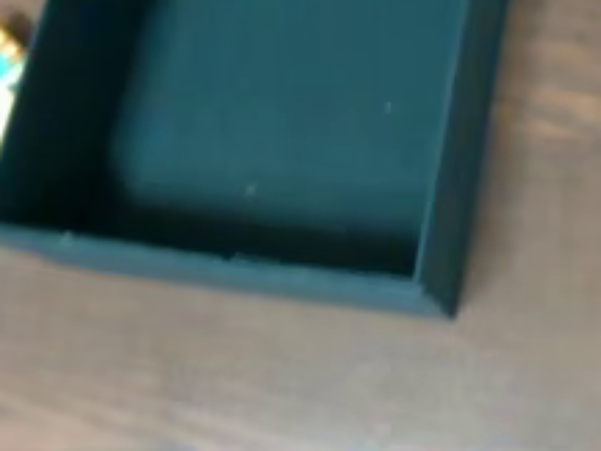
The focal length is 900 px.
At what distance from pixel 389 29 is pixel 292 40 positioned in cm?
5.2

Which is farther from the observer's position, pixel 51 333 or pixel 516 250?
pixel 51 333

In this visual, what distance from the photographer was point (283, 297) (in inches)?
17.79

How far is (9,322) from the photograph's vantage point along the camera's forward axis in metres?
0.496

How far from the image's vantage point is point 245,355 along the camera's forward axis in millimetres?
452

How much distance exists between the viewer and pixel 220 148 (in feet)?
1.588

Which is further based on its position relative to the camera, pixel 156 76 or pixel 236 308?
pixel 156 76

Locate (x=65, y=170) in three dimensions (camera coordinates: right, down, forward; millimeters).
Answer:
(-110, -27, 475)

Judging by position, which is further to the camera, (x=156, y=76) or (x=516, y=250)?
(x=156, y=76)

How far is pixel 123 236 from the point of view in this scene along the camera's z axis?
488 mm

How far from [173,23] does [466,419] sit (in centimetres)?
26.4

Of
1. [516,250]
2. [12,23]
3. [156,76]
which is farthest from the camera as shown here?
[12,23]

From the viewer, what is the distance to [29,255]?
49.9cm

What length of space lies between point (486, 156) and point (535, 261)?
60 millimetres

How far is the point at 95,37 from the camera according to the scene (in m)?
0.479

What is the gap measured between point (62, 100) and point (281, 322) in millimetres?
148

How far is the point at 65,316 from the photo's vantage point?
0.487 metres

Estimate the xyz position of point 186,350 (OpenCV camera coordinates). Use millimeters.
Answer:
(-52, 61, 462)

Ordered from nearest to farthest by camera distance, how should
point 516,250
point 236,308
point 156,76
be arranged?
1. point 516,250
2. point 236,308
3. point 156,76

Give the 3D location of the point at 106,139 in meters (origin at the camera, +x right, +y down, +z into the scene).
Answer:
(-0.095, -0.044, 0.500)

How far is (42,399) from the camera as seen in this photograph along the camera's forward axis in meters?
0.479

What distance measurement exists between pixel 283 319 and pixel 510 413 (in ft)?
0.392

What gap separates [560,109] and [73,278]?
0.853 ft
